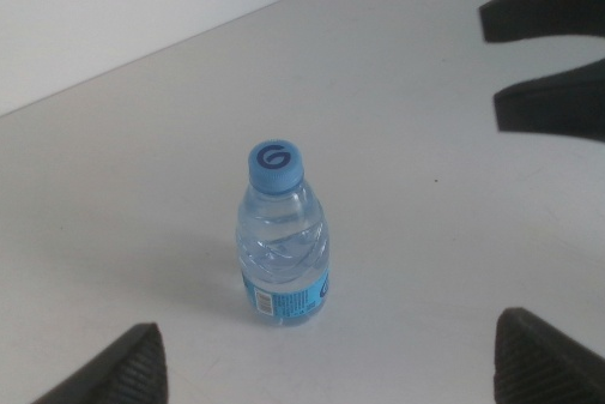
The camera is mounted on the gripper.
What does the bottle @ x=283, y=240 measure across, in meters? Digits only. 0.062
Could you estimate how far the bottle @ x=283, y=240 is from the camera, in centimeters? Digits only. 33.8
